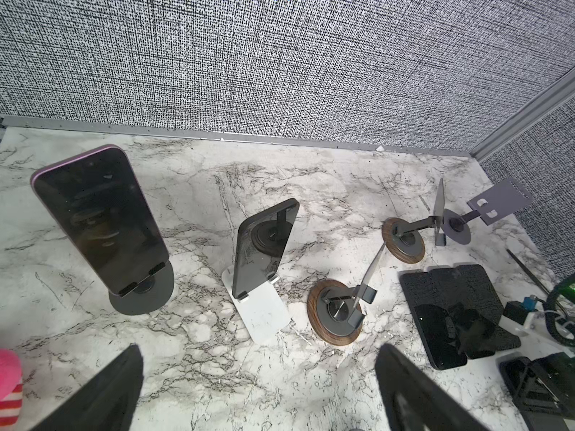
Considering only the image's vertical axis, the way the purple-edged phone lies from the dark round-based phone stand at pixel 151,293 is up.
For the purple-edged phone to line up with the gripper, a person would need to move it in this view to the right.
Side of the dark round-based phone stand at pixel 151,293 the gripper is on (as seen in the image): right
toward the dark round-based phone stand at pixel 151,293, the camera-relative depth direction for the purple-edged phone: farther
